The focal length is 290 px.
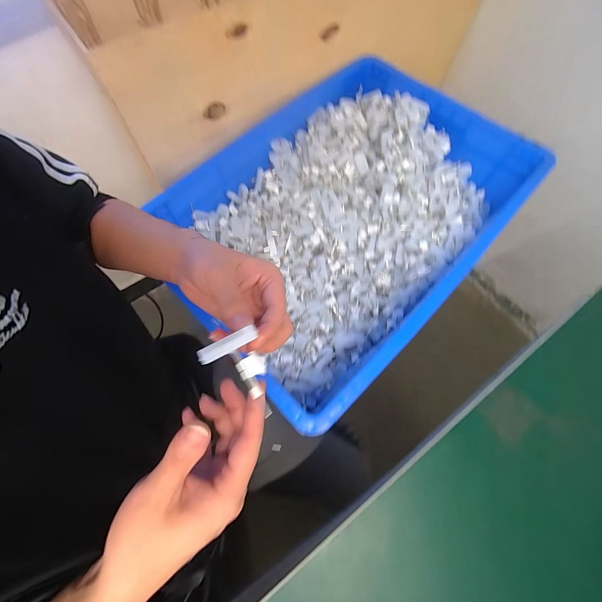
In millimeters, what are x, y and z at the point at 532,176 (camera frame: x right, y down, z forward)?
(365, -197, 464)

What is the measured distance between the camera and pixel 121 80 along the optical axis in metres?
0.378

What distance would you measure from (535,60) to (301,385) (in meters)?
0.896

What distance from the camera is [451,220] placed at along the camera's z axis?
0.502 meters

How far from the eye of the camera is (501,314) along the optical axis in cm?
111.0

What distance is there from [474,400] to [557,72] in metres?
0.821

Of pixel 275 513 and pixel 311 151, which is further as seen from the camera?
pixel 311 151

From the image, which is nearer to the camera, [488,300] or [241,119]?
[241,119]

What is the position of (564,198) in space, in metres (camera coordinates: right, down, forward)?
(0.701, -0.273, 0.786)

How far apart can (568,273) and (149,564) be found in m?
1.142

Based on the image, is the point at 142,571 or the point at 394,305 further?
the point at 394,305

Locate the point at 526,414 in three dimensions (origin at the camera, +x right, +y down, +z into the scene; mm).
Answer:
(247, 124, 323)

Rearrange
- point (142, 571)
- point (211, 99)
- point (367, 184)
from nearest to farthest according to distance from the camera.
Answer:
point (142, 571), point (211, 99), point (367, 184)

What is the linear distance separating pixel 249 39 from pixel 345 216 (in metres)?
0.308

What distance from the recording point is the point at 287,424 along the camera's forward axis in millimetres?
499

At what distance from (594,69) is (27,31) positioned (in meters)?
1.082

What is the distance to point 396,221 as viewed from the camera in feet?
1.811

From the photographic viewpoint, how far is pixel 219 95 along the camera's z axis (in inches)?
18.27

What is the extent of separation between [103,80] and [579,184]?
1.035m

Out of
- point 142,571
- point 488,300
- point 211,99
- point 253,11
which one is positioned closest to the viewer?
point 142,571

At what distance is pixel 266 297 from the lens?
0.783 ft

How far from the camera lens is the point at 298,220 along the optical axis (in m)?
0.586

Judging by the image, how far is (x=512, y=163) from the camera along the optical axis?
51.4cm
